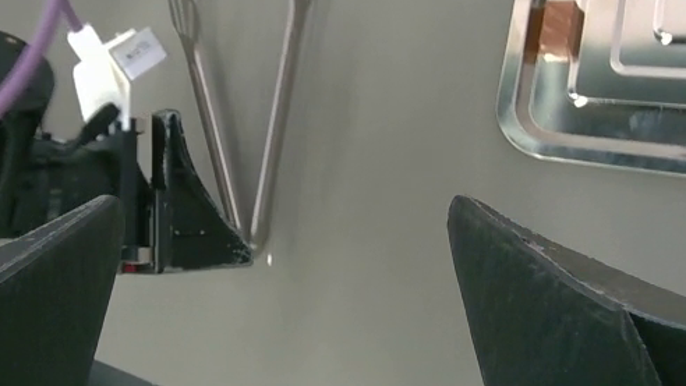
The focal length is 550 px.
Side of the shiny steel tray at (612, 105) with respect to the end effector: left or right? It's right for the shiny steel tray at (612, 105).
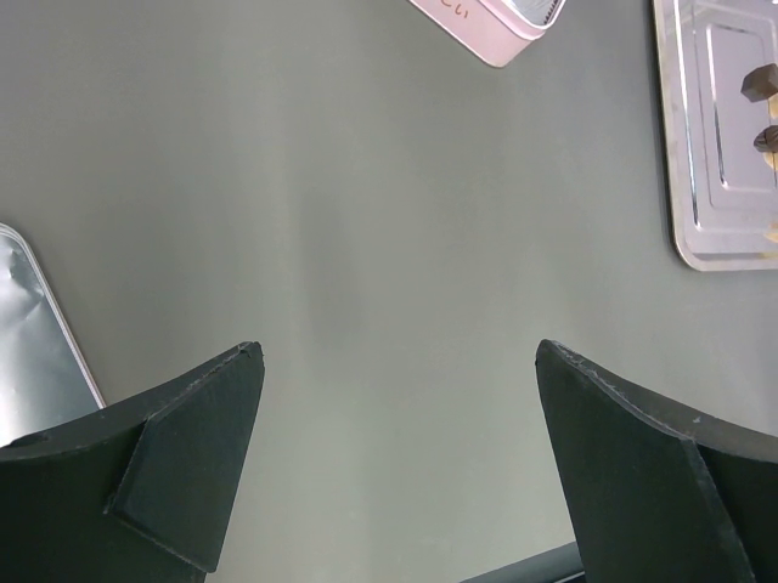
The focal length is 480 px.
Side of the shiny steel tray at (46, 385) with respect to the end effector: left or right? It's left for the shiny steel tray at (46, 385).
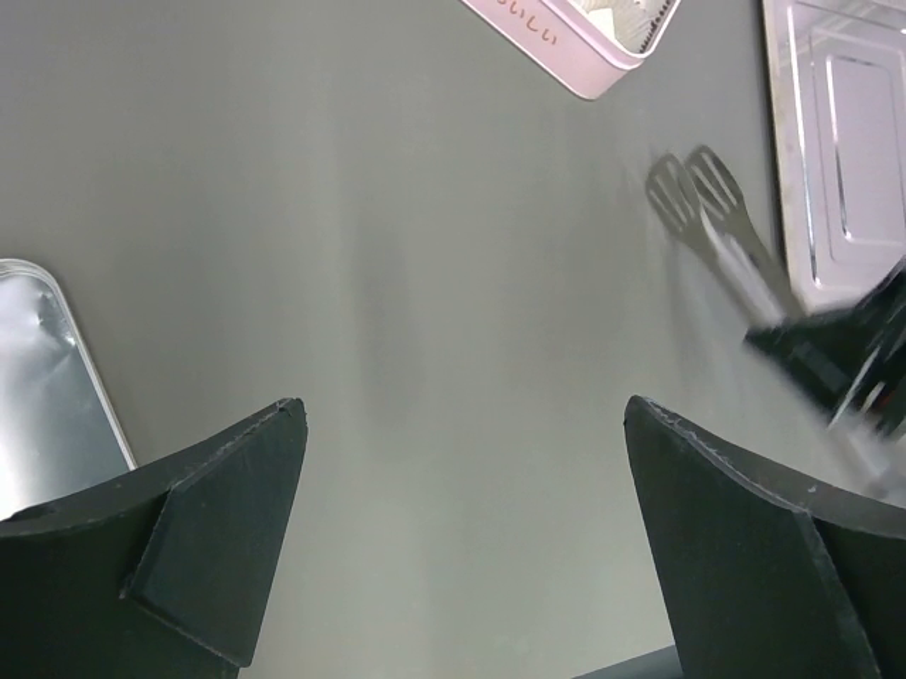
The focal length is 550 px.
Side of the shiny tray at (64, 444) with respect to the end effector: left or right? It's left for the shiny tray at (64, 444).
